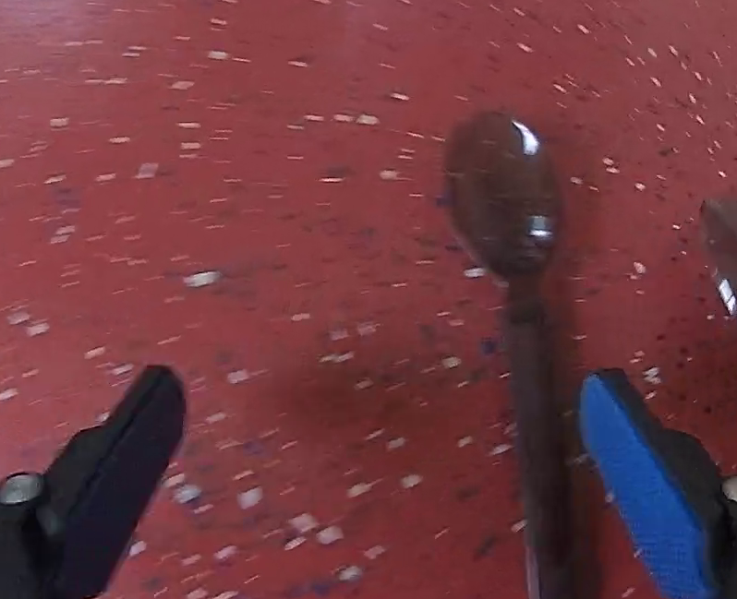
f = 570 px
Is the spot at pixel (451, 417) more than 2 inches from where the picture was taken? Yes.
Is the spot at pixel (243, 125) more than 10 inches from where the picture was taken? No.
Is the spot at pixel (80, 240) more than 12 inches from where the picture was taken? No.
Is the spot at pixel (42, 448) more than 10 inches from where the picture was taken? No.
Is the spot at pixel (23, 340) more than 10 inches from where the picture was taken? No.
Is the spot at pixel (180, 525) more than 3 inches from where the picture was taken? Yes.
